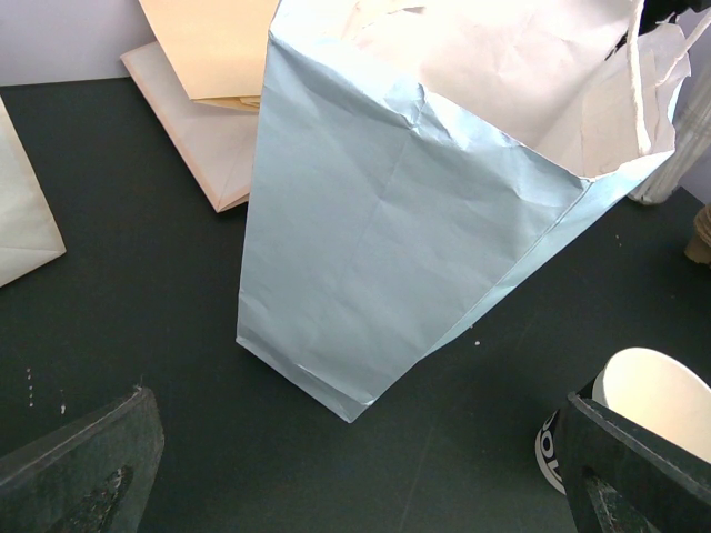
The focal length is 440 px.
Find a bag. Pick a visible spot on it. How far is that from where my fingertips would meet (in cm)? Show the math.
Where the fingertips would meet: pixel (360, 420), depth ≈ 9.6 cm
Bag: pixel (401, 213), depth ≈ 16.7 cm
Ahead = object depth - fingertip depth = 16.7 - 9.6 = 7.1 cm
Right of the fingertips ≈ 1.6 cm
Down from the fingertips ≈ -5.5 cm
Total distance = √(ahead² + right² + down²) = √(7.1² + 1.6² + (-5.5)²) = 9.1 cm
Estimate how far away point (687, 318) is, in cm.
48.8
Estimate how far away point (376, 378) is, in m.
0.260
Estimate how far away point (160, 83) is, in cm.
50.5
